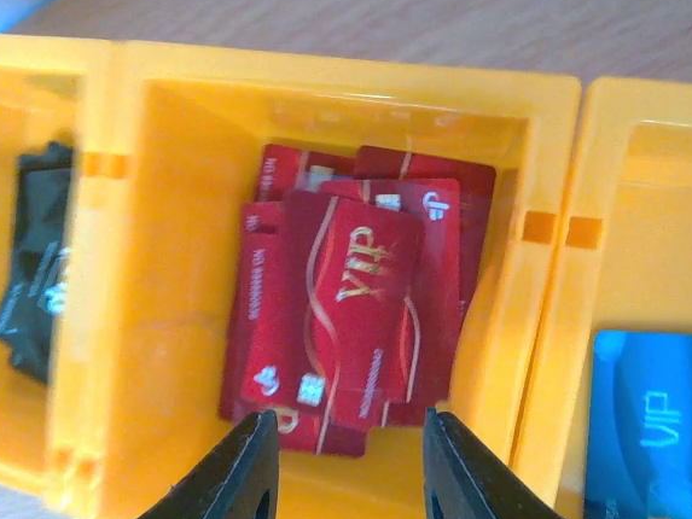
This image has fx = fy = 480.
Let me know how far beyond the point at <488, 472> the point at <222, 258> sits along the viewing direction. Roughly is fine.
0.12 m
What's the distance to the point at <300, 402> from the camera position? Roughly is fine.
0.19 m
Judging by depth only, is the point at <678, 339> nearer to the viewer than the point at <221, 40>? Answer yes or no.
yes
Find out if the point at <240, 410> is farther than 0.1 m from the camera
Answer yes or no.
yes
